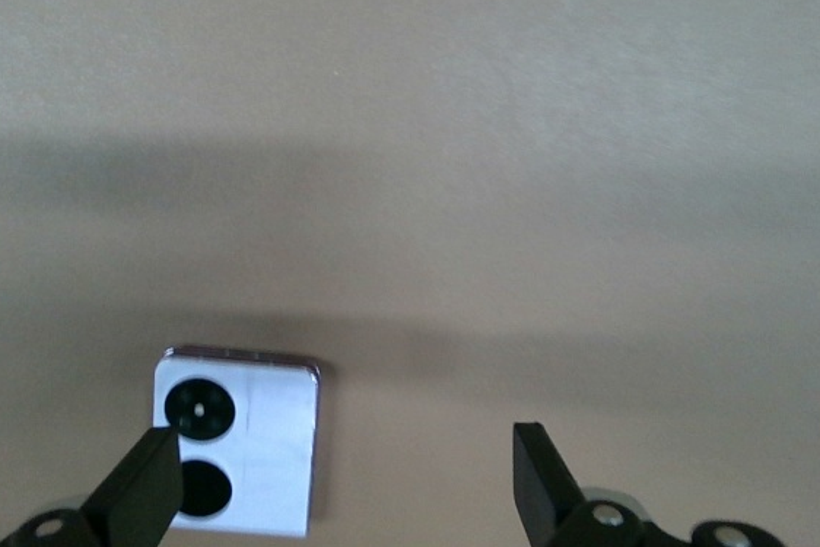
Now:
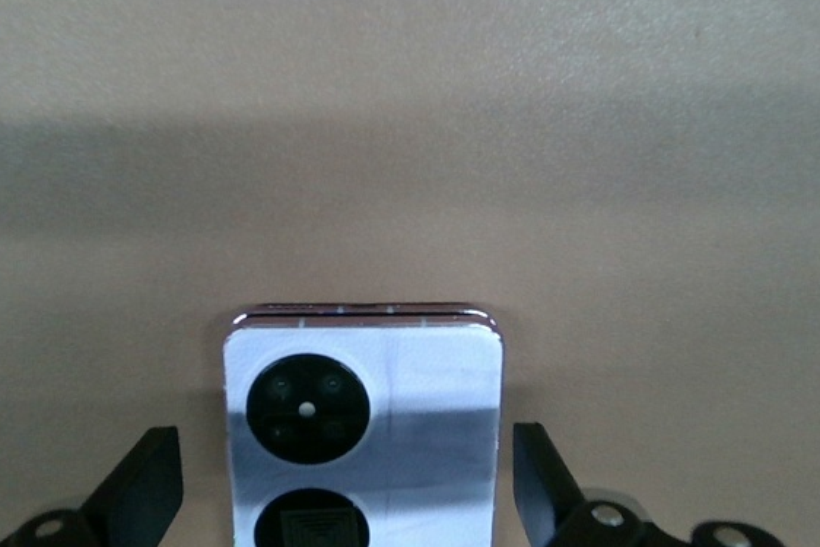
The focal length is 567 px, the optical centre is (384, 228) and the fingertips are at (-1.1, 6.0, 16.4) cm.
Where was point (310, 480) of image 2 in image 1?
[198, 453]
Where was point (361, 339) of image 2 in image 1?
[233, 373]
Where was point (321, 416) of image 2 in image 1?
[207, 415]
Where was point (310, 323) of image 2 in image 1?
[206, 361]
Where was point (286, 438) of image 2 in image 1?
[186, 425]
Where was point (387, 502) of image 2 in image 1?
[244, 472]
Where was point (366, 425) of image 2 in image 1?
[232, 422]
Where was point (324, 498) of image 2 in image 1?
[206, 467]
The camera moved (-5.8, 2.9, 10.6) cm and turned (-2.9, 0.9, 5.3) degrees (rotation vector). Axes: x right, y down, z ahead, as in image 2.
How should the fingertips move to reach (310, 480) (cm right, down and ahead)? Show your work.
In image 1: (198, 453)
Lens distortion: small
With the camera's turn undone = (198, 453) rotated by (2.9, -0.9, -5.3) degrees = (212, 438)
Shift in x = 212 - 310 = -98 px
Pixels from centre = 212 - 384 = -172 px
Depth = (focal length * move right - pixels from centre * move ahead) / shift = (567 * (-5.8) - (-172) * 10.6) / (-98) = (-3288.6 - (-1823.2)) / (-98) = -1465.4 / (-98) = 15.0 cm
Right of the camera = (x - centre x) * depth / focal length = (310 - 384) * 15.0 / 567 = -2.0 cm
Down from the camera = (y - centre y) * depth / focal length = (480 - 228) * 15.0 / 567 = 6.7 cm
From the fingertips = (right, down, depth) - fingertips = (-2.0, 6.7, 15.0) - (-1.1, 6.0, 16.4) = (-0.9, 0.7, -1.4) cm
Is that point where the fingertips would close? yes
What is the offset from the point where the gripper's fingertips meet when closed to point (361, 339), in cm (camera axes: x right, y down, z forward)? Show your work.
In image 1: (233, 373)
Lens distortion: small
With the camera's turn undone = (233, 373) rotated by (2.9, -0.9, -5.3) degrees = (238, 357)
Shift in x = 238 - 361 = -123 px
Pixels from centre = 238 - 384 = -146 px
Depth = (focal length * move right - pixels from centre * move ahead) / shift = (567 * (-5.8) - (-146) * 10.6) / (-123) = (-3288.6 - (-1547.6)) / (-123) = -1741 / (-123) = 14.2 cm
Right of the camera = (x - centre x) * depth / focal length = (361 - 384) * 14.2 / 567 = -0.6 cm
Down from the camera = (y - centre y) * depth / focal length = (339 - 228) * 14.2 / 567 = 2.8 cm
From the fingertips = (right, down, depth) - fingertips = (-0.6, 2.8, 14.2) - (-1.1, 6.0, 16.4) = (0.5, -3.2, -2.2) cm
Is that point where the fingertips would close? no
